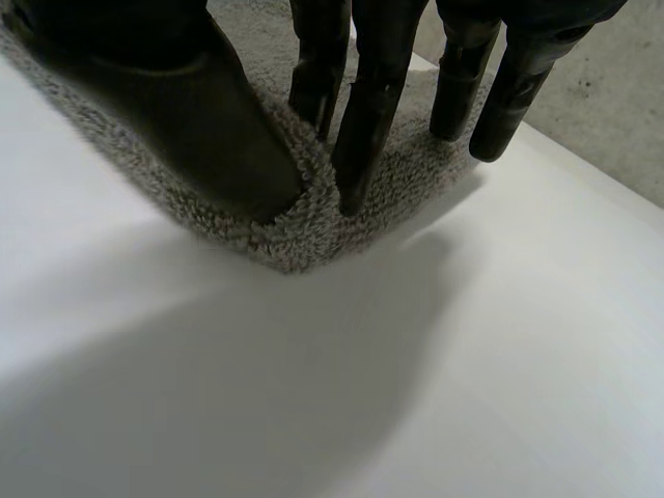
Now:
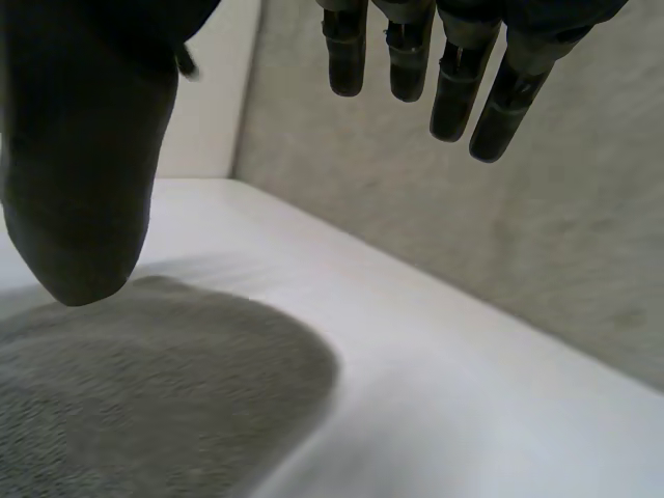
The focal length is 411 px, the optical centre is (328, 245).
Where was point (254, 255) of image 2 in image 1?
out of view
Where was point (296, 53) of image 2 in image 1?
out of view
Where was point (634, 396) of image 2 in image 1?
[564, 158]
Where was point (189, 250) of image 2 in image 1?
out of view
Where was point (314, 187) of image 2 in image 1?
out of view
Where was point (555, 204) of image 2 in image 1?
out of view
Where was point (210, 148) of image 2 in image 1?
out of view
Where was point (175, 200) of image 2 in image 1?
out of view
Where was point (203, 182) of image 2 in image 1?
out of view
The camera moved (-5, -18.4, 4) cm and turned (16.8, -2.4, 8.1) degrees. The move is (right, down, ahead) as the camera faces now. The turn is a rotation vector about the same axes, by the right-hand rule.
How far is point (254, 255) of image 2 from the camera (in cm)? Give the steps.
Match in image 1: out of view, so can't triangulate
Estimated depth: about 58.8 cm
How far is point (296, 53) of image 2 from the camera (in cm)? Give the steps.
Match in image 1: out of view, so can't triangulate
Estimated depth: about 79.4 cm
